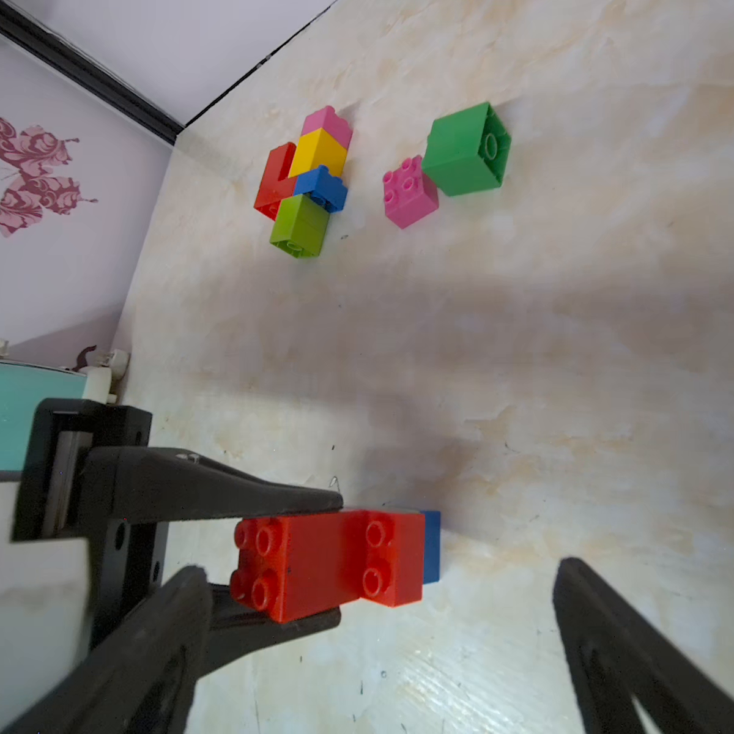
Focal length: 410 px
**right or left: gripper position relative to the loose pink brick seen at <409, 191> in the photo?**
Left

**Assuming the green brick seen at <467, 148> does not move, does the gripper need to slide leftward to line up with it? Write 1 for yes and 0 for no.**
0

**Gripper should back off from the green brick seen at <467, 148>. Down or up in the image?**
Down

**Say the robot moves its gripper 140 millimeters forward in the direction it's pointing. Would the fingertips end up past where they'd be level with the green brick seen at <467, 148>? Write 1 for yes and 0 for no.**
0

